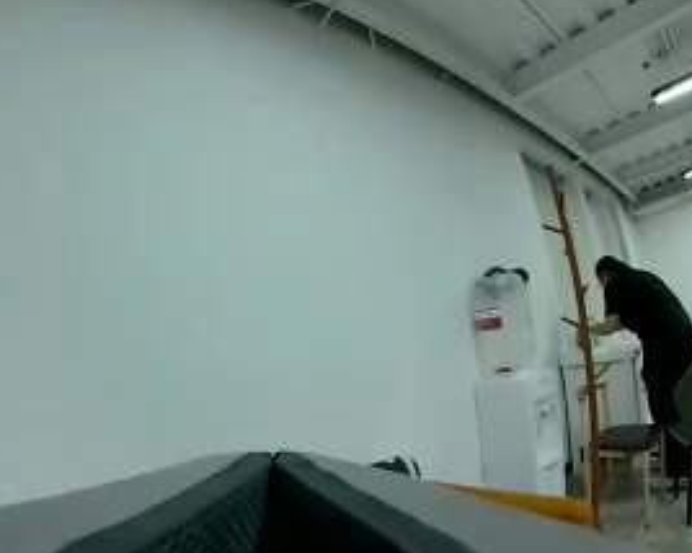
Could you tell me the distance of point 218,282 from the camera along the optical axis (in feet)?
3.889

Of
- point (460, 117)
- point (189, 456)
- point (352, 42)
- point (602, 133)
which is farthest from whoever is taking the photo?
point (602, 133)

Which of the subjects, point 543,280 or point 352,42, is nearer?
point 352,42

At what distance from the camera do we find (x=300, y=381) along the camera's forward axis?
1.285m

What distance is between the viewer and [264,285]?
50.93 inches

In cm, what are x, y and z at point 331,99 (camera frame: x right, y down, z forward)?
(-5.2, -87.5, 183.7)

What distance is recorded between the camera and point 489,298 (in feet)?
6.513

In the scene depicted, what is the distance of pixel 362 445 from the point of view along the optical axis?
1375 mm

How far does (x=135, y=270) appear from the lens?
1.022 meters

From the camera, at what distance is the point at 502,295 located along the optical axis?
1929 millimetres

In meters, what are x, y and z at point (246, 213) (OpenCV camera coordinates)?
(-0.346, -0.224, 1.327)

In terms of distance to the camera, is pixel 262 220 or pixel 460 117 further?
pixel 460 117

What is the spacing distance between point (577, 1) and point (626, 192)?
13.396ft

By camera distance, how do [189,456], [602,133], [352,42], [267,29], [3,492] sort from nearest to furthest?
1. [3,492]
2. [189,456]
3. [267,29]
4. [352,42]
5. [602,133]

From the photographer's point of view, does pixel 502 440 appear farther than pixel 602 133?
No

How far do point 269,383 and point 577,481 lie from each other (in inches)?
88.62

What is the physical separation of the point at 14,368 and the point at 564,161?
199.09 inches

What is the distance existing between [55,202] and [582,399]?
2552mm

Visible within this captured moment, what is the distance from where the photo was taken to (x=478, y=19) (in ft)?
7.909

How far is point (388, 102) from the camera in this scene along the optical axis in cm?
216.1

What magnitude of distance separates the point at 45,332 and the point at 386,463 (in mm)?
1199

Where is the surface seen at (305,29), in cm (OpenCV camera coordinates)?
(-17.9, -133.7, 189.8)

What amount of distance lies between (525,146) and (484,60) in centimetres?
95.9
